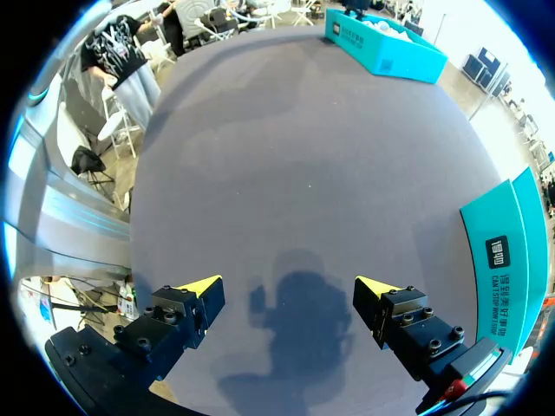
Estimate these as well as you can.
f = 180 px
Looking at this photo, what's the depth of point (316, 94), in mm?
333 mm

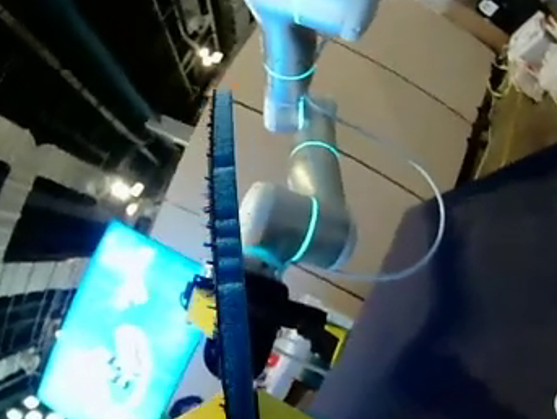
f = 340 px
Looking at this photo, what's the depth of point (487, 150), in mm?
2152 mm

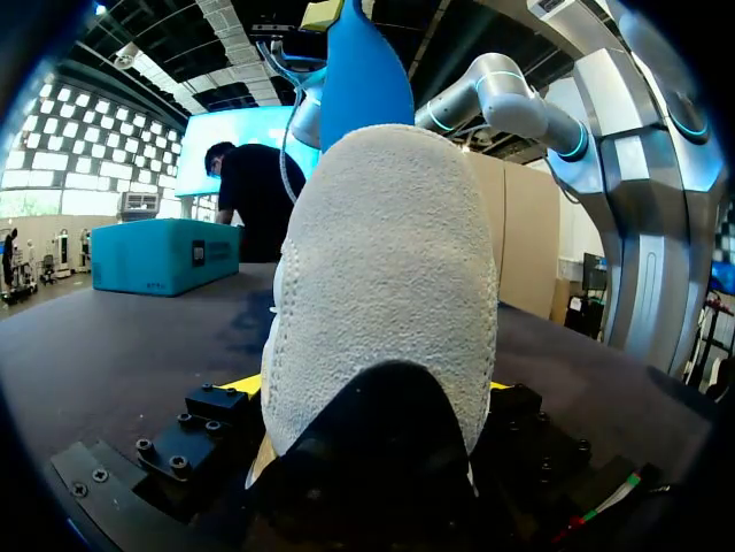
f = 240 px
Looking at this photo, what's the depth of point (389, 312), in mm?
64 mm

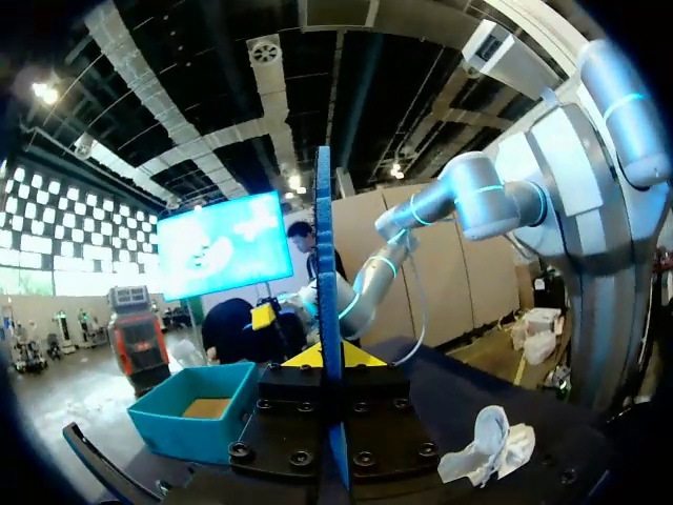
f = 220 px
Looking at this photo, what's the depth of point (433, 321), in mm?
2208 mm

